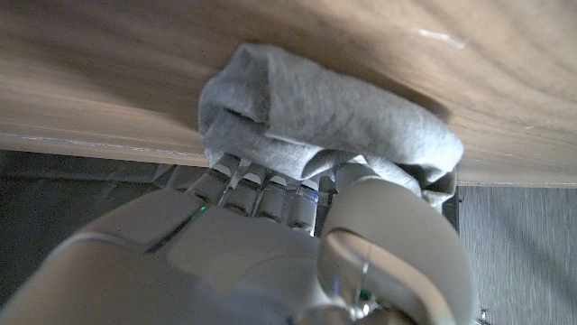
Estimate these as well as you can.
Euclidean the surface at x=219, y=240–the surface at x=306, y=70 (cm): 5.8
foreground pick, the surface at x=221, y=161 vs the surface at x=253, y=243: surface at x=253, y=243
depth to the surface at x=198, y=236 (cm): 6.3
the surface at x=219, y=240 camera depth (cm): 6.4
